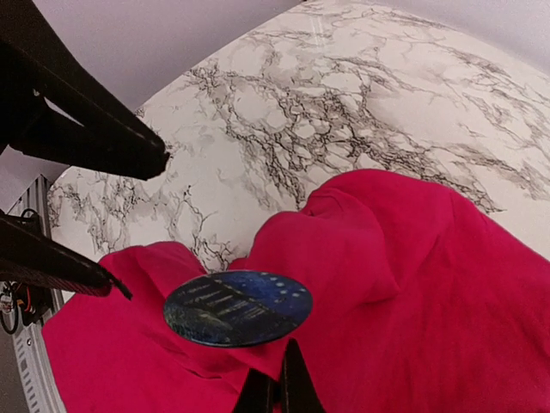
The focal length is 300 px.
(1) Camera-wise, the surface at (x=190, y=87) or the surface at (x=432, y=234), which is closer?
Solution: Weighing the surface at (x=190, y=87) against the surface at (x=432, y=234) for camera distance, the nearer is the surface at (x=432, y=234).
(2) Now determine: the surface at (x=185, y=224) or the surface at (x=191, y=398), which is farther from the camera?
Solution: Of the surface at (x=185, y=224) and the surface at (x=191, y=398), the camera is farther from the surface at (x=185, y=224).
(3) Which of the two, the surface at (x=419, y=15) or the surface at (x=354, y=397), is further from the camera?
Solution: Of the surface at (x=419, y=15) and the surface at (x=354, y=397), the more remote from the camera is the surface at (x=419, y=15).
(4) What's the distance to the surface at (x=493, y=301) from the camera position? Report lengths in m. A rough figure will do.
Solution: The depth at the surface at (x=493, y=301) is 0.17 m.
